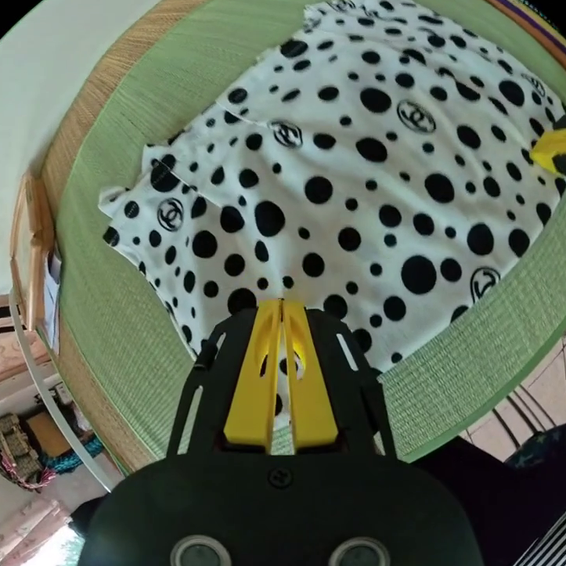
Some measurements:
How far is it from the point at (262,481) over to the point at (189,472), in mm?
20 millimeters.
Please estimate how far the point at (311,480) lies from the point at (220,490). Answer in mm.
23 millimeters.
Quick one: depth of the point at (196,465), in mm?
43 millimeters.
